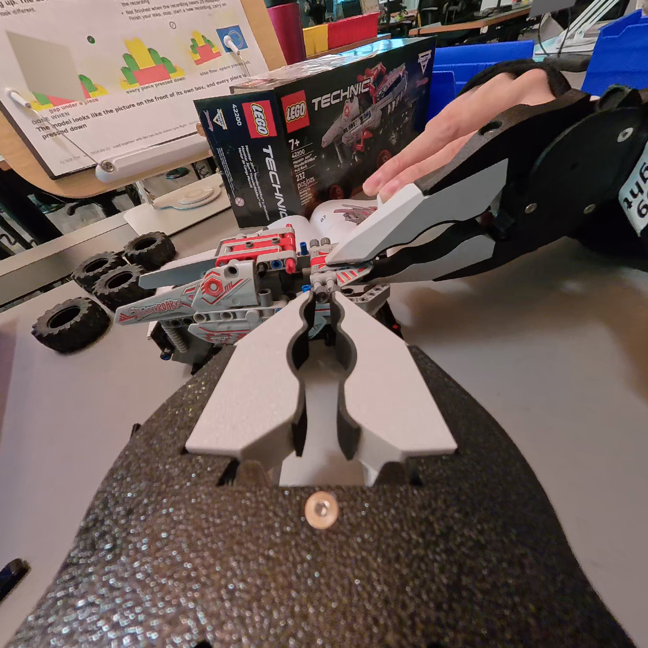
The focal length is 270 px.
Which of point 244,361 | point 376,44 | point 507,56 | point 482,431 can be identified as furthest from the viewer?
point 507,56

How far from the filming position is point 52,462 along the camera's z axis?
0.618ft

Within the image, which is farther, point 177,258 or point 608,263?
point 177,258

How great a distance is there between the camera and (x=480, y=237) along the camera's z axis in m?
0.161

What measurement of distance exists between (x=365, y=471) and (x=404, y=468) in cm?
10.8

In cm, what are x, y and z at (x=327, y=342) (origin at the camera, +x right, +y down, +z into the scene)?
(0.2, 1.4, 20.4)

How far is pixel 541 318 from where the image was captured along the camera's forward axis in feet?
0.683

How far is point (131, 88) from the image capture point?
29.9 centimetres

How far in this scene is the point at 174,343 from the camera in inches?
7.25

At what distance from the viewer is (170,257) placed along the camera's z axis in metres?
0.347

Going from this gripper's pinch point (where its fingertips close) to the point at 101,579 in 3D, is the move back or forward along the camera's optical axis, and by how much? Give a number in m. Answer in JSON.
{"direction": "back", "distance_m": 0.109}

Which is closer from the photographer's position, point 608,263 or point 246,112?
point 608,263

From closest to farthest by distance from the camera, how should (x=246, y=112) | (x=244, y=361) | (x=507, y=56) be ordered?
(x=244, y=361) < (x=246, y=112) < (x=507, y=56)

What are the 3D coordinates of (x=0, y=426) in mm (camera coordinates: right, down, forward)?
(-256, 81, 215)

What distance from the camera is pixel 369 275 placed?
0.172 metres

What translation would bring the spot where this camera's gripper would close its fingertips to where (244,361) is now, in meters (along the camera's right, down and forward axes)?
(-0.026, 0.027, -0.063)

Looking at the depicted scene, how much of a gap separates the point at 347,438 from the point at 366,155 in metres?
0.396

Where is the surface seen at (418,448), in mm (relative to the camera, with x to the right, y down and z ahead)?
(22, 30, 65)

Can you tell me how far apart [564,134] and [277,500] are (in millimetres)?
177

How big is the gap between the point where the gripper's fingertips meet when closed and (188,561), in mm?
123

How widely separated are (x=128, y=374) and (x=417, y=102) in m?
0.488

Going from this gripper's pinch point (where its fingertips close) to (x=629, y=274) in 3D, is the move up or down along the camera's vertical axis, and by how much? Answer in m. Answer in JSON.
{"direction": "up", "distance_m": 0.025}

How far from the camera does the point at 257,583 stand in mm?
42

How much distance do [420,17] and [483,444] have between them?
485.0 centimetres

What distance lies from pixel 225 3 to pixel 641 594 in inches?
23.41

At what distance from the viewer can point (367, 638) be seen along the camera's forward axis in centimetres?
3.7

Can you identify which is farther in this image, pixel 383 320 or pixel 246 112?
pixel 246 112
